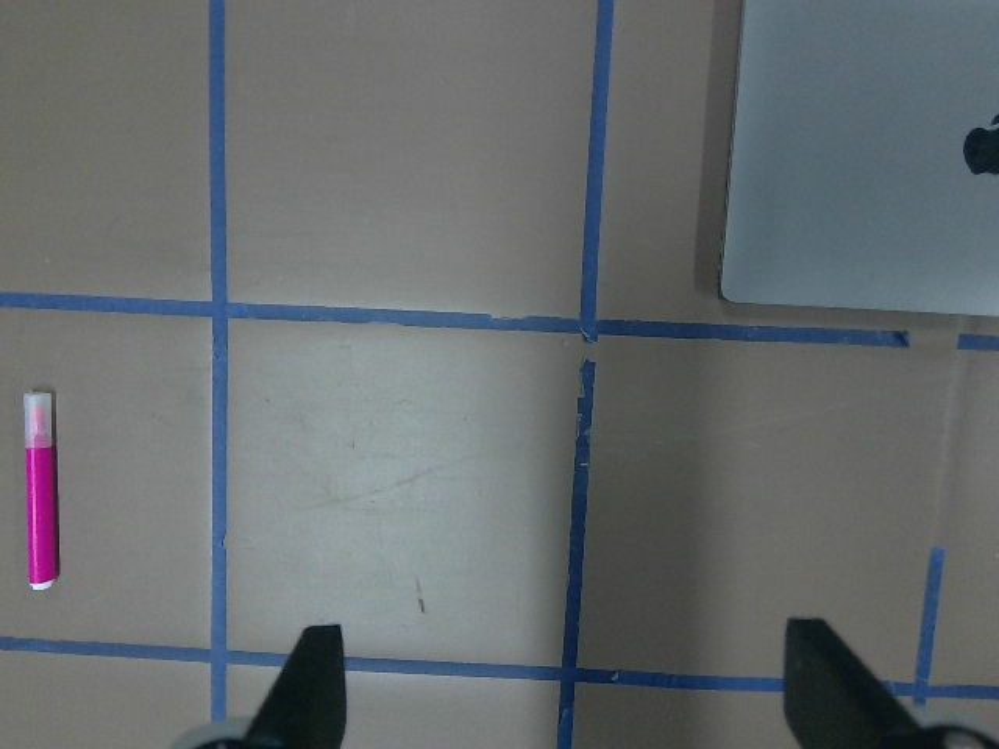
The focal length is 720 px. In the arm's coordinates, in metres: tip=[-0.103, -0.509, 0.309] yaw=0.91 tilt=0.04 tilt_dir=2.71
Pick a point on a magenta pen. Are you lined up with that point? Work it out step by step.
Magenta pen: pixel (39, 451)
Spot straight below the gripper: (530, 427)
Gap right in the picture ≈ -0.324 m
Gap up in the picture ≈ -0.007 m
Picture right, in the arm's axes = (cos(yaw), sin(yaw)) = (cos(0.91), sin(0.91)) = (0.614, 0.790)
Picture up, in the arm's axes = (-sin(yaw), cos(yaw)) = (-0.790, 0.614)
Move = gap right × picture right + gap up × picture up = -0.324 × (0.614, 0.790) + (-0.007) × (-0.790, 0.614) = (-0.193, -0.260) m
Goal = tip + move = (-0.103, -0.509) + (-0.193, -0.260) = (-0.296, -0.769) m
Length of the move = √((-0.193)² + (-0.260)²) = 0.324 m
Lined up (within 0.02 m)? 0.324 ≥ 0.02, so no
